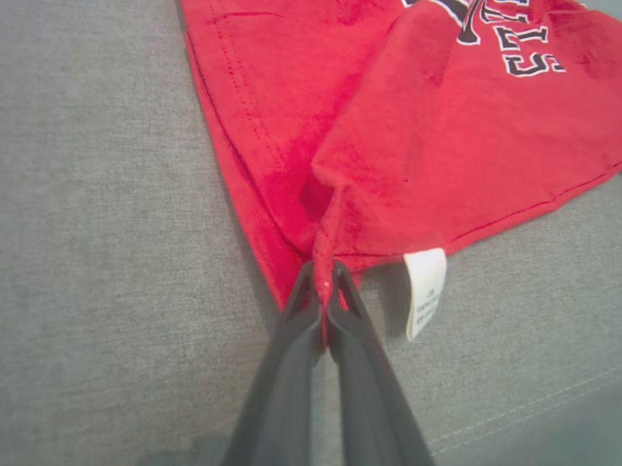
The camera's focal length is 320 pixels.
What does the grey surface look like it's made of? Woven fabric
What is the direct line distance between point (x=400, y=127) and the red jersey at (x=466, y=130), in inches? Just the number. 2.0
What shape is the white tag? It's a roughly rectangular strip with a bend near the top.
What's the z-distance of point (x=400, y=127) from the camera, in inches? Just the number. 5.5
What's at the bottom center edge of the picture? Those are the gripper's dark grey fingers.
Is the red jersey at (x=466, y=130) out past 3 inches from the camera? yes
